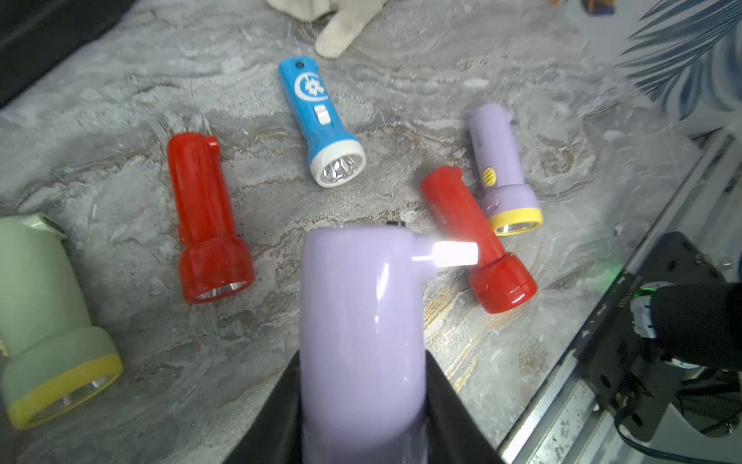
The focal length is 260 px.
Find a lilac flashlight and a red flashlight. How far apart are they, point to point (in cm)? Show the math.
Lilac flashlight: at (511, 208), depth: about 21.8 cm
Red flashlight: at (501, 281), depth: about 20.0 cm
Offset in the image plane: about 5.6 cm
Depth offset = 21.8 - 20.0 = 1.8 cm
Distance = sqrt(offset in the image plane^2 + depth offset^2) = sqrt(5.6^2 + 1.8^2) = 5.9 cm
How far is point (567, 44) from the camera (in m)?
0.349
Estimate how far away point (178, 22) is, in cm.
25.9
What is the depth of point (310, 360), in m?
0.068
